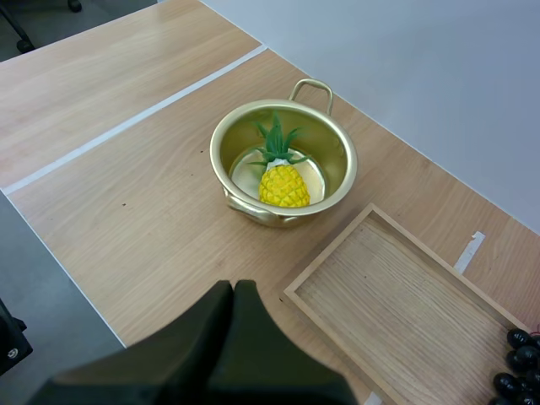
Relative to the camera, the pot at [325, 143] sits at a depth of 42 cm.
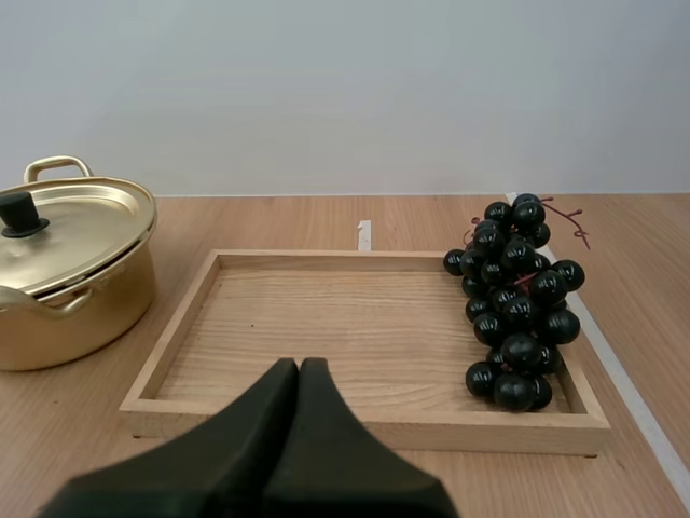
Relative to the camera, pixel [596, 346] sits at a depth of 29 cm.
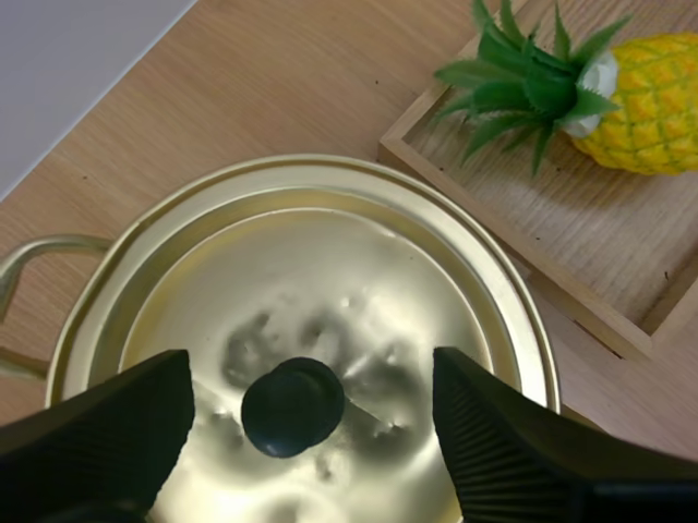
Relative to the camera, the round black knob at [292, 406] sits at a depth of 11 cm.
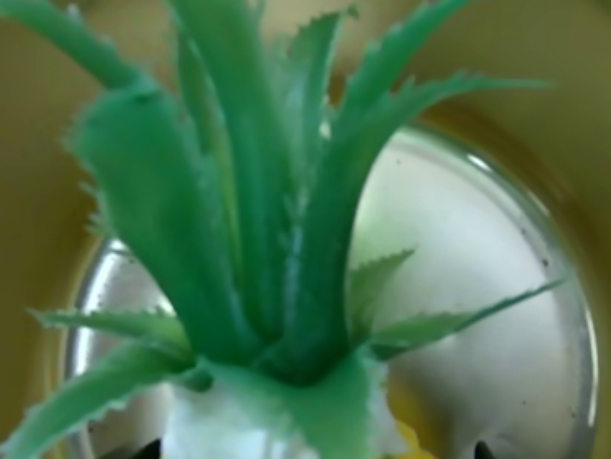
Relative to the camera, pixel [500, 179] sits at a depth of 14 cm.
